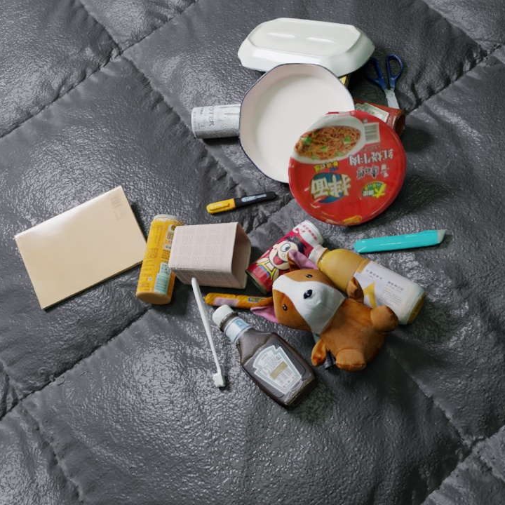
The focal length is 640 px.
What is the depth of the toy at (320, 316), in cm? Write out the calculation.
Opposite edges: (279, 276), (374, 358)
Real size ≈ 18.7 cm
Apparent size = √((374 - 279)² + (358 - 276)²) = 125 px
Depth = focal length · real size / apparent size = 640 · 18.7 / 125 = 95.7 cm
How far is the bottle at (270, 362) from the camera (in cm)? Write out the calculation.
Opposite edges: (217, 308), (303, 395)
Real size ≈ 19.1 cm
Apparent size = √((303 - 217)² + (395 - 308)²) = 122 px
Depth = focal length · real size / apparent size = 640 · 19.1 / 122 = 100.2 cm
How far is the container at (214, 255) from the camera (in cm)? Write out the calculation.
Opposite edges: (169, 255), (250, 255)
Real size ≈ 13.3 cm
Apparent size = 250 - 169 = 81 px
Depth = focal length · real size / apparent size = 640 · 13.3 / 81 = 105.1 cm
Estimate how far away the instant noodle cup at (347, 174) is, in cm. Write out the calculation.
Opposite edges: (288, 168), (405, 168)
Real size ≈ 19.4 cm
Apparent size = 405 - 288 = 117 px
Depth = focal length · real size / apparent size = 640 · 19.4 / 117 = 106.1 cm
